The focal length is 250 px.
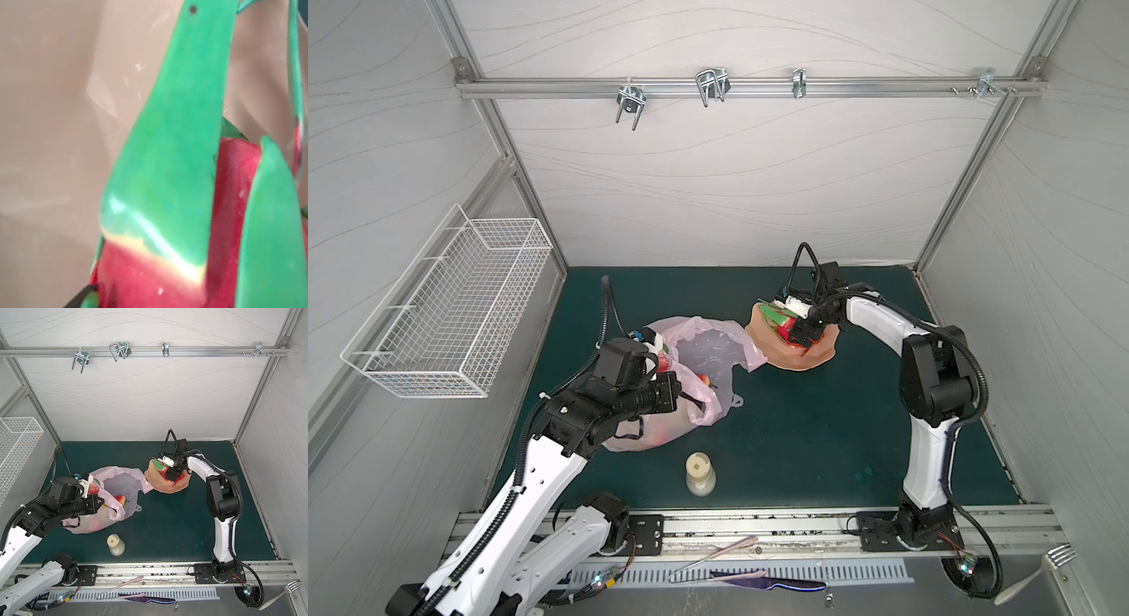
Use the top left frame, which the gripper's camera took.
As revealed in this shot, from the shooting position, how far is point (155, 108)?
0.08m

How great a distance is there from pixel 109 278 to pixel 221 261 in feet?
0.11

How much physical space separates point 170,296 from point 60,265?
10.2 centimetres

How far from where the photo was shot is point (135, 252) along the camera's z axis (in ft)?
0.23

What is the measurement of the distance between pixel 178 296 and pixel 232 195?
0.096 feet

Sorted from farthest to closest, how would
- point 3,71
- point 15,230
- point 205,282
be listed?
point 15,230
point 3,71
point 205,282

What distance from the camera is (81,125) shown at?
14.5 centimetres

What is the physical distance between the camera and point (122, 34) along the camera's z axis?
0.13 m

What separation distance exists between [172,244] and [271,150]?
0.04 meters

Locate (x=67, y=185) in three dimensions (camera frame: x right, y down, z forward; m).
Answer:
(-0.043, 0.016, 0.150)

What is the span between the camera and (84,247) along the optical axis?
15.4 centimetres

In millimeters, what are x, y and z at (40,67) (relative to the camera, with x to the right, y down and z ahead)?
(-48, -36, 129)

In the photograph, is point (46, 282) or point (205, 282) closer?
point (205, 282)

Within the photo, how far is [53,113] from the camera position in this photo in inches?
5.50

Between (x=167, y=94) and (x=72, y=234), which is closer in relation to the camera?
(x=167, y=94)

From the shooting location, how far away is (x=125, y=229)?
0.233ft

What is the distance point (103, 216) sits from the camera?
0.07 metres

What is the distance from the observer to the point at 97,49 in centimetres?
13.1

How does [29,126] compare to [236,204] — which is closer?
[236,204]

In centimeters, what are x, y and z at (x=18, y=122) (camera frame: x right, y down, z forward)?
(-6.0, -1.3, 13.6)

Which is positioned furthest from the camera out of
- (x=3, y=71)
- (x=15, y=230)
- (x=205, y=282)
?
(x=15, y=230)
